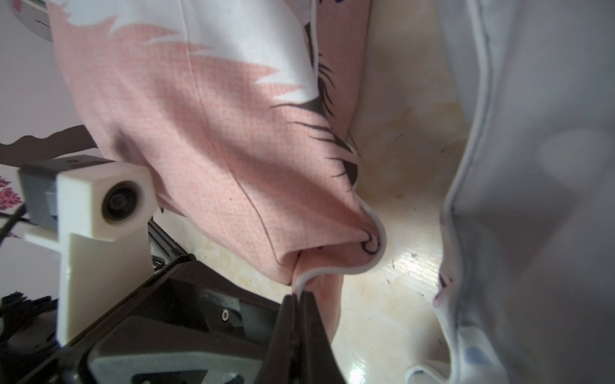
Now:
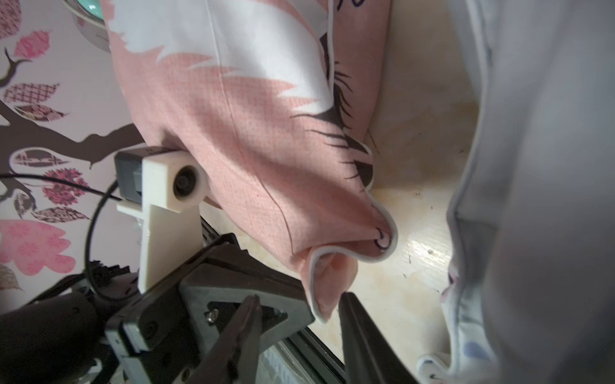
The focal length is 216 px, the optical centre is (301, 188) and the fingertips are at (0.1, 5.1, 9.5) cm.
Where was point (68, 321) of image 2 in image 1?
out of view
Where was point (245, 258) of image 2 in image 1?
[211, 278]
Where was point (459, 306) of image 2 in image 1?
[457, 310]
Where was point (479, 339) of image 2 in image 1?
[480, 343]
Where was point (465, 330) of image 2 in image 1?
[465, 335]
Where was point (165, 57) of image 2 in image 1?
[119, 29]
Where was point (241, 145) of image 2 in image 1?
[212, 137]
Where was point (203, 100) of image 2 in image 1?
[165, 81]
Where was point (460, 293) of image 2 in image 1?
[459, 295]
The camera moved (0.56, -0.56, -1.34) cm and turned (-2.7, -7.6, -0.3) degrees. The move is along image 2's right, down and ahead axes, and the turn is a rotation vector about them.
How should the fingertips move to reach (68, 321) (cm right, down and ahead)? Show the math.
In image 1: out of view, so can't triangulate
Estimated depth ≈ 14.0 cm
Right of the camera ≈ -15.2 cm
Down from the camera ≈ 8.1 cm
From the fingertips = (right, down, depth) − fingertips = (-15.2, 8.1, 14.0) − (0.1, 5.1, 9.5) = (-15.3, 3.0, 4.5) cm
If I closed now, would that point be between the fingertips? no
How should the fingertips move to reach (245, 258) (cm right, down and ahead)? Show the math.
In image 1: (211, 278)
Lens distortion: small
Without the rotation = (211, 278) rotated by (2.7, 7.6, 0.3) degrees = (244, 262)
Shift in y = 262 − 258 = 4 px, too small to triangulate
Estimated depth ≈ 15.1 cm
Right of the camera ≈ -3.9 cm
Down from the camera ≈ 4.6 cm
From the fingertips = (right, down, depth) − fingertips = (-3.9, 4.6, 15.1) − (0.1, 5.1, 9.5) = (-4.0, -0.5, 5.6) cm
If I closed now, would that point be between the fingertips? no
